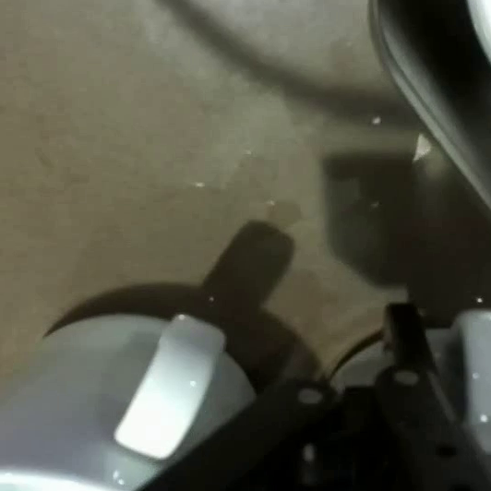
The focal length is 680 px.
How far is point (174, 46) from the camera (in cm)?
16.2
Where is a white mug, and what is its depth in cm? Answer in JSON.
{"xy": [126, 362], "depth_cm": 18.1}
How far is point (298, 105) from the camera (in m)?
0.168
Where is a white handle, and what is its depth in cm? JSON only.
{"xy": [172, 389], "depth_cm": 16.1}
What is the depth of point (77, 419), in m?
0.161
